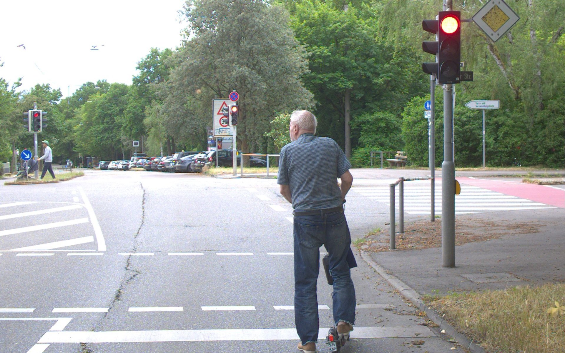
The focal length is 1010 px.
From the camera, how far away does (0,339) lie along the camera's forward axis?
8165 mm

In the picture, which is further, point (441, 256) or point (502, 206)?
point (502, 206)

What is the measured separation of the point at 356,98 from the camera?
205 ft

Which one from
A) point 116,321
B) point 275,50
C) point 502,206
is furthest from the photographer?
point 275,50

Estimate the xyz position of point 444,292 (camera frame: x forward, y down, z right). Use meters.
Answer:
(10.52, 1.24, 1.71)

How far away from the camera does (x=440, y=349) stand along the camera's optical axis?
7.90 metres

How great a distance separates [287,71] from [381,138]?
1076 cm

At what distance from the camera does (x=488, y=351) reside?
24.3 feet

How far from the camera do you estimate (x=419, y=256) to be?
14089mm

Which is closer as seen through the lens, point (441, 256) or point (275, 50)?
point (441, 256)

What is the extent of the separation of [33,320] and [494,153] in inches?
1438

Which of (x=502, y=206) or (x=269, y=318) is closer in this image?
(x=269, y=318)

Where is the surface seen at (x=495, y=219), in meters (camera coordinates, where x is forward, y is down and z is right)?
(20.57, 0.95, 4.38)

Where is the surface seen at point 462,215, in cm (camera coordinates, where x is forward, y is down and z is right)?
(2212, 93, 398)

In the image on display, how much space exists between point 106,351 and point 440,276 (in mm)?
5228

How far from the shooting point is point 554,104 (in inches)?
1737

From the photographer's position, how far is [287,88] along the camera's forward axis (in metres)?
51.8

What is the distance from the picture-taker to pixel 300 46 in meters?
54.7

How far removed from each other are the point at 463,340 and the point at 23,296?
476cm

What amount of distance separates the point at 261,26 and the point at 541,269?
40727 millimetres

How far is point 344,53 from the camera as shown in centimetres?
6088

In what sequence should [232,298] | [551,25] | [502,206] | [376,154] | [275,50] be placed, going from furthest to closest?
[376,154] → [275,50] → [551,25] → [502,206] → [232,298]

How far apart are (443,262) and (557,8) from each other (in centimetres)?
3161
